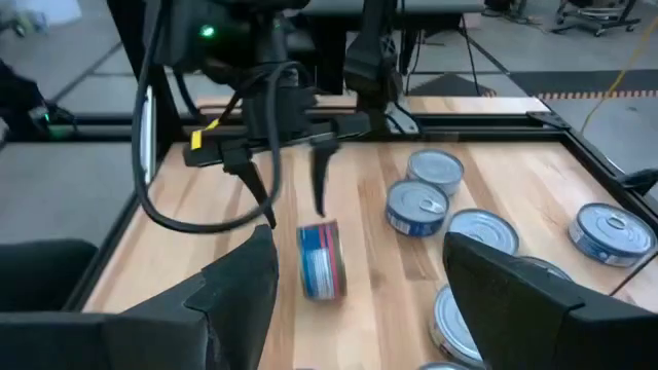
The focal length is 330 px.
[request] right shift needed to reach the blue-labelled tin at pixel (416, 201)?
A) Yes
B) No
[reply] A) Yes
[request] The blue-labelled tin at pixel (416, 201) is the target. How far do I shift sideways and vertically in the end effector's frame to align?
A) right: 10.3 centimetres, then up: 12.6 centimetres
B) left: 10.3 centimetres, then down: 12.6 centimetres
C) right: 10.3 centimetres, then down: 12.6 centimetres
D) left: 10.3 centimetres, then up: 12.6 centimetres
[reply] C) right: 10.3 centimetres, then down: 12.6 centimetres
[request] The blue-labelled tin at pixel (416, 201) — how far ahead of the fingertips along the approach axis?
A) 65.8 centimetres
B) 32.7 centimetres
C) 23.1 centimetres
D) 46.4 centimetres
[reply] B) 32.7 centimetres
